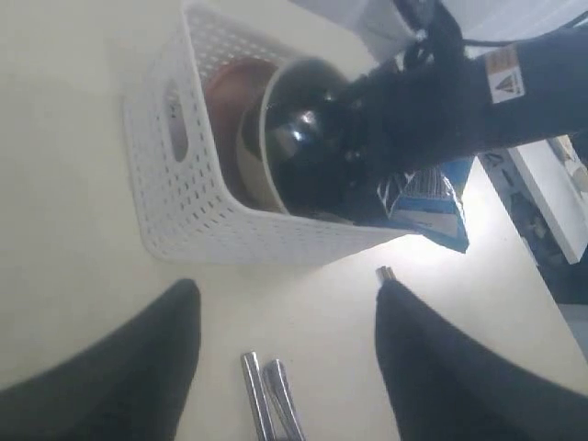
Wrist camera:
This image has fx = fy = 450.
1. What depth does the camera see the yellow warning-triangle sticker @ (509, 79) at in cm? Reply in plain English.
The range from the camera to the yellow warning-triangle sticker @ (509, 79) is 22.2 centimeters.
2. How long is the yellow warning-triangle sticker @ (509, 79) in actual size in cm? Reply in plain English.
The true length of the yellow warning-triangle sticker @ (509, 79), not its pixel size, is 2.6 centimeters.
